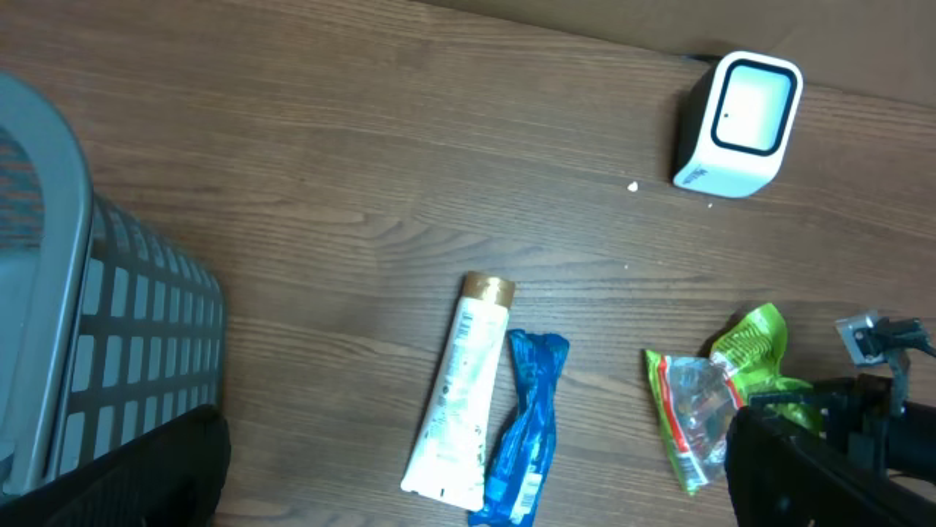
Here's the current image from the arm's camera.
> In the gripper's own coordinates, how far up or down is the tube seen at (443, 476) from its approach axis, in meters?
0.292 m down
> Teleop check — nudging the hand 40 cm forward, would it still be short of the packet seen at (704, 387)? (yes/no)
no
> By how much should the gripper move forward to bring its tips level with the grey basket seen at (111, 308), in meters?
0.136 m
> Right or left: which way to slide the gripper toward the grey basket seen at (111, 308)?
left
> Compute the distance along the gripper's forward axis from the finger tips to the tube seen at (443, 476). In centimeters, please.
23.3 cm
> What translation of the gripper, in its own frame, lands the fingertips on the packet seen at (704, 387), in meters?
0.231 m to the right; 0.241 m down; 0.296 m forward
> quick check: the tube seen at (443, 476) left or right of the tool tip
left
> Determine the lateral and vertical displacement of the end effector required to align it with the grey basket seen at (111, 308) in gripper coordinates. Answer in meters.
0.183 m to the left; 0.054 m down
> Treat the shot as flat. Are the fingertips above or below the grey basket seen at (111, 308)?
below
